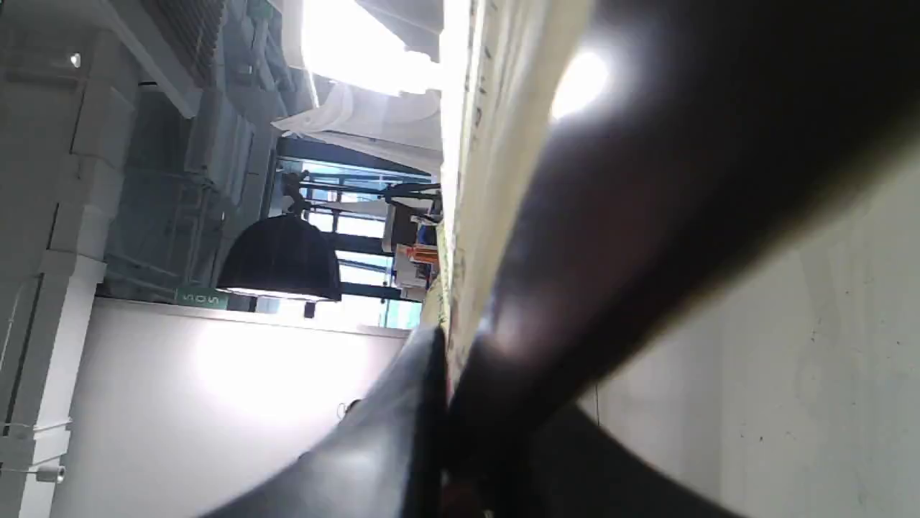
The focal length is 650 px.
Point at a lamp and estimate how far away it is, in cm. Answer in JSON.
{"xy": [282, 261], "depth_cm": 351.0}
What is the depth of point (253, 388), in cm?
356.6
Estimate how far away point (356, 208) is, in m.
4.146
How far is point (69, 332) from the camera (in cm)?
347.4
